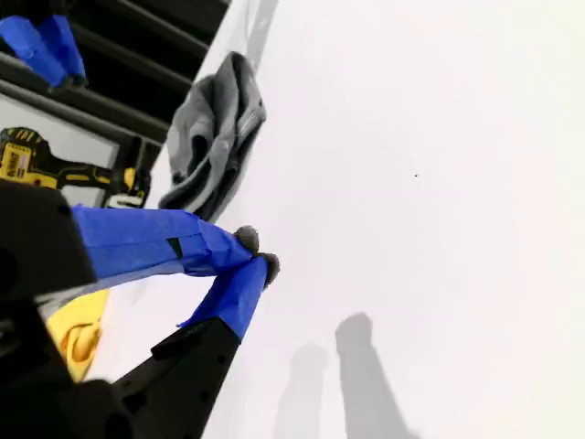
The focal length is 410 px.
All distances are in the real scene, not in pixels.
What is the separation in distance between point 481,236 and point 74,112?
11.578 ft

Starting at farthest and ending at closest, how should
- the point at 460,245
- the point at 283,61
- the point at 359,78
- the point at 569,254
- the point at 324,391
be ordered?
the point at 283,61 > the point at 359,78 > the point at 324,391 > the point at 460,245 > the point at 569,254

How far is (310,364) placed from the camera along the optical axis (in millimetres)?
191

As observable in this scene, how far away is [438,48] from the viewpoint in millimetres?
188

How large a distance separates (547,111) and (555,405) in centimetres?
8.8

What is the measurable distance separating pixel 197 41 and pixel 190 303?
2979 mm

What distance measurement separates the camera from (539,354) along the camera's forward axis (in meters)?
0.111

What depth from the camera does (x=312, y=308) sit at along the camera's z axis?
20.5 centimetres

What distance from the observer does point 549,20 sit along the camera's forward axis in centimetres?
14.2

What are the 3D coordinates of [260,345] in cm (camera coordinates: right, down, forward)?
(-2.0, 7.2, 23.5)

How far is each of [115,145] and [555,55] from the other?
3.620 meters

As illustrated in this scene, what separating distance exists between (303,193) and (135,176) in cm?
76.6

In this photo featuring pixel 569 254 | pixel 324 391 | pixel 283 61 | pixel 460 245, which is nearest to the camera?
pixel 569 254

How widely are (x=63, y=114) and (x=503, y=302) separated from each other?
3529mm

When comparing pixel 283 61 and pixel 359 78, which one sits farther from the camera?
pixel 283 61

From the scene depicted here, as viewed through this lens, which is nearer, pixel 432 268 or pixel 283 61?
pixel 432 268

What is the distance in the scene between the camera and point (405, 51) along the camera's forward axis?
20.9cm

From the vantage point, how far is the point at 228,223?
0.354 metres

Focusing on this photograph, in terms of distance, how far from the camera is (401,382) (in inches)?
5.72

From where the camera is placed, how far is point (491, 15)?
0.167 metres

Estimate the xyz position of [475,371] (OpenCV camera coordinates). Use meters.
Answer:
(0.054, 0.046, 0.124)

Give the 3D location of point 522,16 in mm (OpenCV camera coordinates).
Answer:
(84, -75, 153)
